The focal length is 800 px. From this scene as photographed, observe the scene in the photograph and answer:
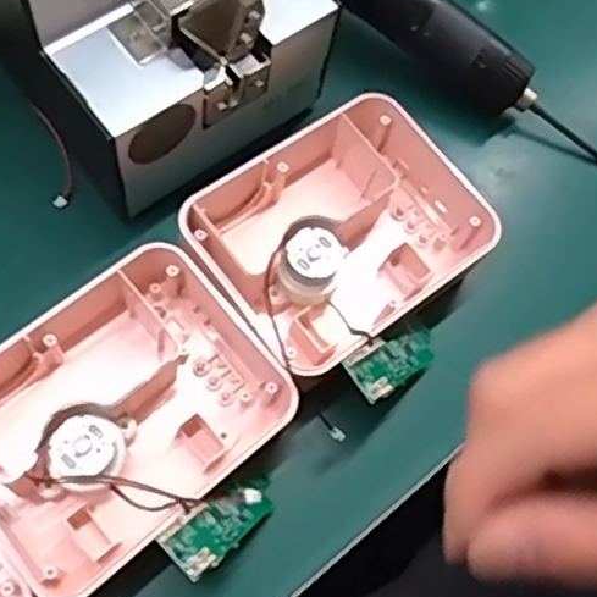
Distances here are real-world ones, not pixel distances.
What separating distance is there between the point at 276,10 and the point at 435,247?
0.455ft

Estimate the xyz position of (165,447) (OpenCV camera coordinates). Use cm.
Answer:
(-6.0, 6.7, 35.7)

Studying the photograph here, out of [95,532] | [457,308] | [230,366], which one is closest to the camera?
[95,532]

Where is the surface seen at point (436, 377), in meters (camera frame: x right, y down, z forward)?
(0.067, 0.038, 0.389)

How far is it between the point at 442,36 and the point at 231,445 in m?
0.233

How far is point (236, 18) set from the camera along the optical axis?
1.112 ft

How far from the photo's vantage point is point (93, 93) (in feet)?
1.077

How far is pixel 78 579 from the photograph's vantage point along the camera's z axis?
32.9 centimetres

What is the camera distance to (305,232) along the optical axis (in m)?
0.360

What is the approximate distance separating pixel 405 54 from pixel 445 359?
16.4 centimetres

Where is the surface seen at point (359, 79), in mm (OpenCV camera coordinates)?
(34, -123, 444)

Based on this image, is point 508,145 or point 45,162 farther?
point 508,145

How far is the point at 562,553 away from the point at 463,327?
0.643 feet

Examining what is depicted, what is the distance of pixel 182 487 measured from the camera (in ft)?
1.153

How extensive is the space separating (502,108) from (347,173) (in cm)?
9.4

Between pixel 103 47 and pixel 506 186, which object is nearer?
pixel 103 47

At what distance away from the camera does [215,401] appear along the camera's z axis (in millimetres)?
365

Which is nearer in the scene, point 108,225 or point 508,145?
point 108,225

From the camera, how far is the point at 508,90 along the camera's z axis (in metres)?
0.423

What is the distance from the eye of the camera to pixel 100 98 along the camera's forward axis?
0.328 meters

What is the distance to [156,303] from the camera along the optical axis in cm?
37.2

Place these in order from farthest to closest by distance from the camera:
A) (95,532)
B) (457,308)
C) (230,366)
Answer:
(457,308)
(230,366)
(95,532)

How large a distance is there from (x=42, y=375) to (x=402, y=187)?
202 mm
